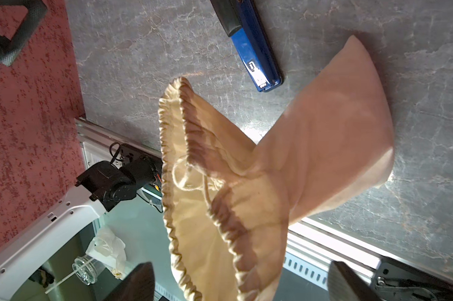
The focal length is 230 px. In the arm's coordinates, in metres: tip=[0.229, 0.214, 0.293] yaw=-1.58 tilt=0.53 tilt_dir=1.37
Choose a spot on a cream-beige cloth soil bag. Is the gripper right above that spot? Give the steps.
Cream-beige cloth soil bag: pixel (240, 189)
Where the gripper would land: (249, 259)
Error right in the image ~ -0.019 m
Error up in the image ~ 0.015 m
Image right, in the arm's axes = (cos(yaw), sin(yaw)) = (cos(-1.58), sin(-1.58)) = (-0.009, -1.000)
Image up, in the arm's axes = (-sin(yaw), cos(yaw)) = (1.000, -0.009)
Move = error right * image right + error up * image up = -0.019 * (-0.009, -1.000) + 0.015 * (1.000, -0.009) = (0.015, 0.019) m
Goal = tip + move = (0.229, 0.214) + (0.015, 0.019) = (0.244, 0.233) m
Distance to move = sqrt(0.015**2 + 0.019**2) = 0.024 m
Lined up (within 0.02 m)? 0.024 >= 0.02, so no
